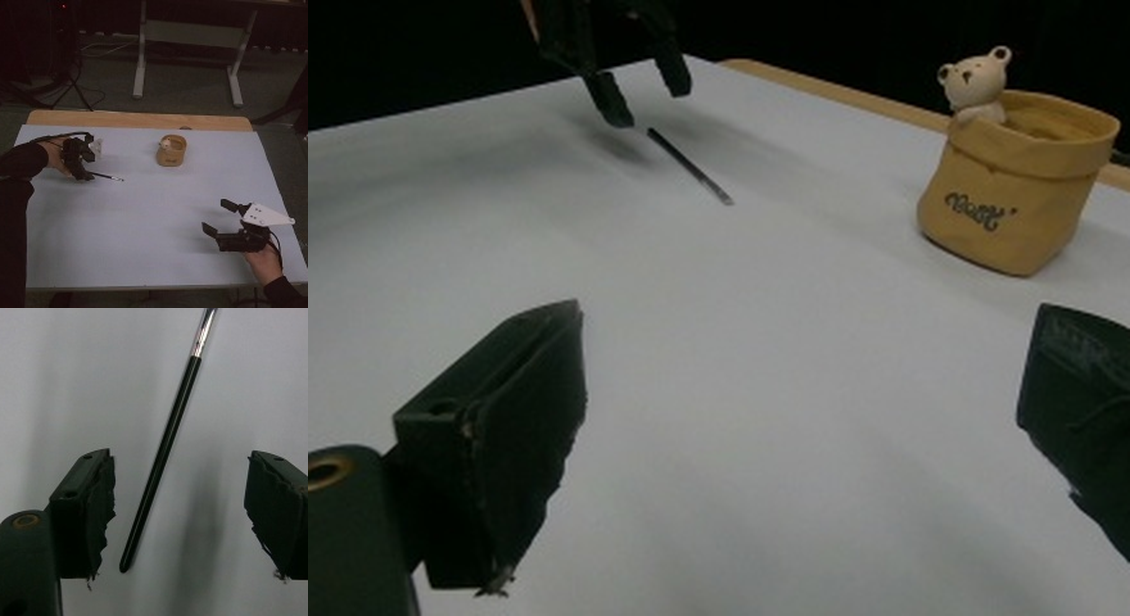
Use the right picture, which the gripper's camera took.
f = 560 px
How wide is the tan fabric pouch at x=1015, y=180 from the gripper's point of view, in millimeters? About 73 millimeters
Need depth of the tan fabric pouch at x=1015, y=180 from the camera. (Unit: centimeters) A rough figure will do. About 27 centimeters
